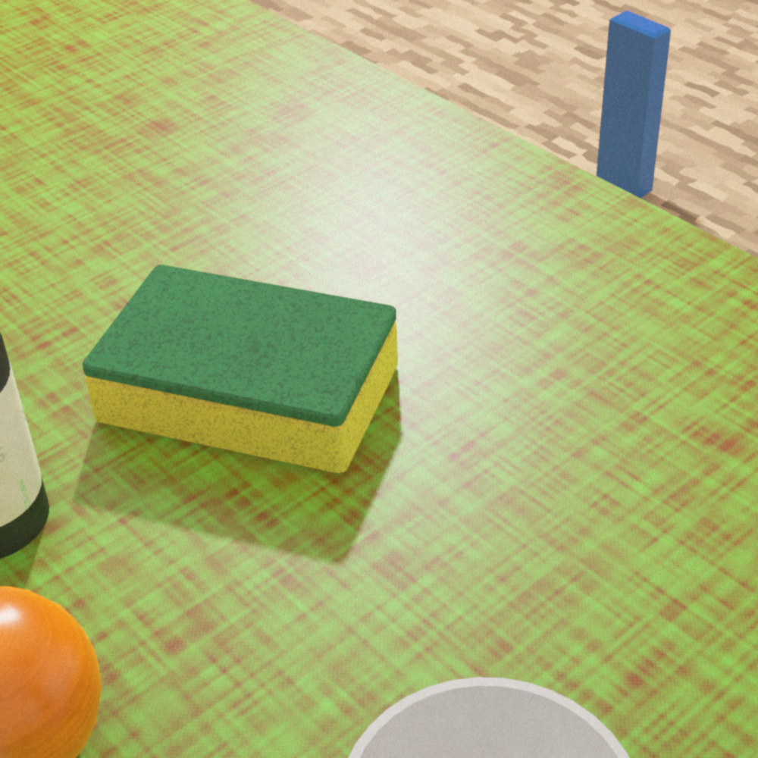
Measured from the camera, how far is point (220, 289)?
534 mm

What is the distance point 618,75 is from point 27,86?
1.127 m

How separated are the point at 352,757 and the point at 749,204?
1527mm

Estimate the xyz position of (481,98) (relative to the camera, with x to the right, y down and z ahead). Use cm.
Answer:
(15.4, -42.2, 202.1)

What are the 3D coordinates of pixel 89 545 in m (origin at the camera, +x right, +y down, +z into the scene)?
(-0.102, 0.059, 0.475)

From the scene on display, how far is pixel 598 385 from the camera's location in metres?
0.529

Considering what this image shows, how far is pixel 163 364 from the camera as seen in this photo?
50.0cm

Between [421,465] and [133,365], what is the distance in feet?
0.371

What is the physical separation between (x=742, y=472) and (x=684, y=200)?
1364 mm

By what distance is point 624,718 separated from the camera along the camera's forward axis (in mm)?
413

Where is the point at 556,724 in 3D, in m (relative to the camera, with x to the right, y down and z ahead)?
(0.052, 0.102, 0.397)

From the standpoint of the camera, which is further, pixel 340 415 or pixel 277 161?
pixel 277 161

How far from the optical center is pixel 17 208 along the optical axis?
63.8 cm

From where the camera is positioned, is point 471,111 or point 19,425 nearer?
point 19,425

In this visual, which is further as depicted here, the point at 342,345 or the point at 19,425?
the point at 342,345

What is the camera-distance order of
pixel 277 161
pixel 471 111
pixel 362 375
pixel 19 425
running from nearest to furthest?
1. pixel 19 425
2. pixel 362 375
3. pixel 277 161
4. pixel 471 111

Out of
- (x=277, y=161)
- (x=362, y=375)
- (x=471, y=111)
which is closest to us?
(x=362, y=375)

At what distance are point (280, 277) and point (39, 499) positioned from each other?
16.3 centimetres

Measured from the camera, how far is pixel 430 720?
0.400m

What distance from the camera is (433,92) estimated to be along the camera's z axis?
2040 millimetres

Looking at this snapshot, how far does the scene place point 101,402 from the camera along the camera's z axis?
512 mm

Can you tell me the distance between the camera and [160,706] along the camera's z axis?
0.422m

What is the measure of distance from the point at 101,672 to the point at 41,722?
62 mm
